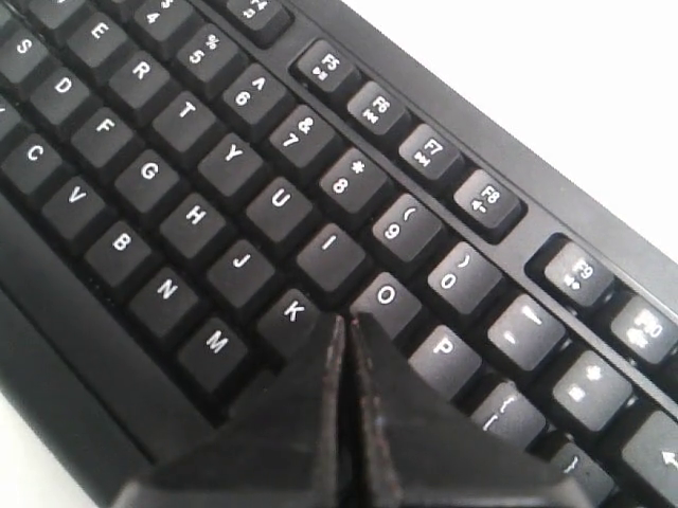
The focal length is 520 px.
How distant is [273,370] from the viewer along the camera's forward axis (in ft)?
0.436

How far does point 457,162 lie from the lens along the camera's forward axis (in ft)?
0.450

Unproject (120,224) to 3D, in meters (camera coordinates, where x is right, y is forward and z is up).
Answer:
(-0.059, 0.142, 0.002)

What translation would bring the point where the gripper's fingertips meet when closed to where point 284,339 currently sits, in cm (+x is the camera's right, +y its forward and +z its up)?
(-1.5, 1.2, 0.7)

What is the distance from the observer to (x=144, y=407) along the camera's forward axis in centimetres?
13.4

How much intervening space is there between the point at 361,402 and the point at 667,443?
8.0 centimetres

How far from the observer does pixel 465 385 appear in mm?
126

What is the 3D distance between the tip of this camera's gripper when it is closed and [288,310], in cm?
2.4

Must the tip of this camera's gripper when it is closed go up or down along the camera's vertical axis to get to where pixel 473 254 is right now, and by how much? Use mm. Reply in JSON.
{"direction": "up", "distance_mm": 28}

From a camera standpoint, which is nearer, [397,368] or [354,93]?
[397,368]

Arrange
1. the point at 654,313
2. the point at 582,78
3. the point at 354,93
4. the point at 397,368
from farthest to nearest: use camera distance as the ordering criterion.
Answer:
the point at 582,78, the point at 354,93, the point at 654,313, the point at 397,368

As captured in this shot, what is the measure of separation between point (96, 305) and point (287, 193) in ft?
0.192

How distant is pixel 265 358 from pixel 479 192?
0.227ft

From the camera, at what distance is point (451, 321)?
13.0 cm

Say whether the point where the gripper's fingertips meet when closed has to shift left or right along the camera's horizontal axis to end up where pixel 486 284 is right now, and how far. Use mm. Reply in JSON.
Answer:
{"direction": "right", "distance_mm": 35}

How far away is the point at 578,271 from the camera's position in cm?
12.8

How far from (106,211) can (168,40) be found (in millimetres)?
53

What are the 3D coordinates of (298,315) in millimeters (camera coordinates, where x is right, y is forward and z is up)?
(-10, 133, -21)

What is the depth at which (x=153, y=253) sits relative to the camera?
0.460 feet

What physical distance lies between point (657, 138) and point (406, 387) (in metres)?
0.128

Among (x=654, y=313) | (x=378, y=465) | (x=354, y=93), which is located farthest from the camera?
(x=354, y=93)

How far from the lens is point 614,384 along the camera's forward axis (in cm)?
12.2

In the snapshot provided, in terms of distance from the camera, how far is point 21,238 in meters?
0.146

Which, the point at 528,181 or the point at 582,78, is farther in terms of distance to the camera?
the point at 582,78

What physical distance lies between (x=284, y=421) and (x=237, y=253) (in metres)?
0.072

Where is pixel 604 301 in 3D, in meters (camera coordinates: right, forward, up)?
(0.065, 0.128, -0.017)

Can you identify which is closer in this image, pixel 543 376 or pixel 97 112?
pixel 543 376
